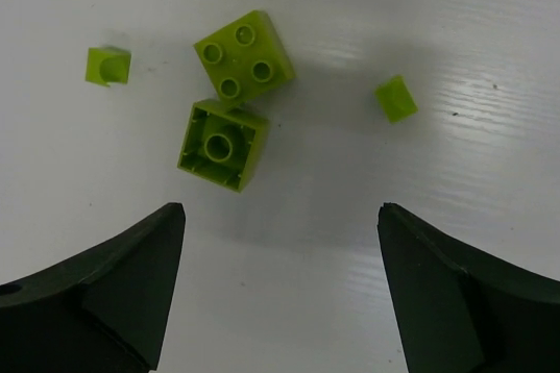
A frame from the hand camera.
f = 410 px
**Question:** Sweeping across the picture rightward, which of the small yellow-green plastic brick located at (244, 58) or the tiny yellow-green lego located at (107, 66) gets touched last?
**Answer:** the small yellow-green plastic brick

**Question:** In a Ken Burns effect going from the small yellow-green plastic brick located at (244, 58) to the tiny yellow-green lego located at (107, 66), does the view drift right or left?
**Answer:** left

